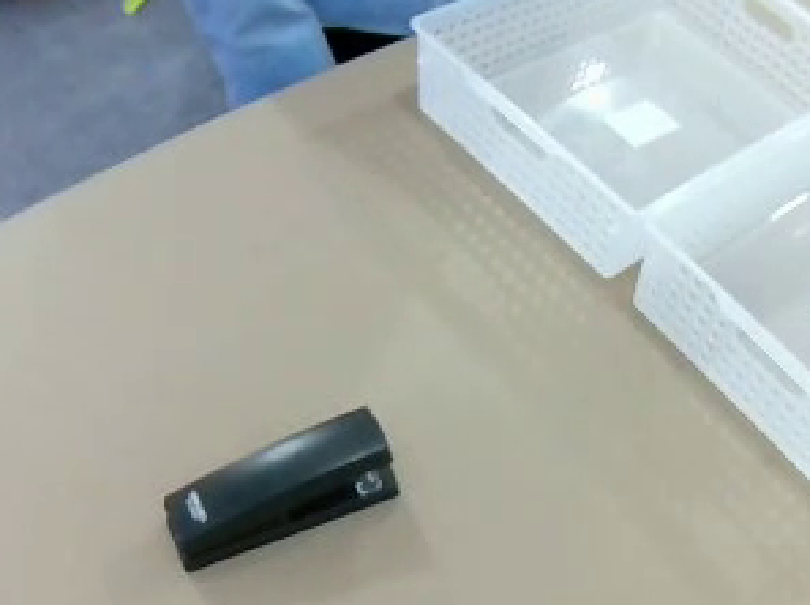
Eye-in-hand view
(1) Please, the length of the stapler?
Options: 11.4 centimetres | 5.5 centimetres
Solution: 11.4 centimetres
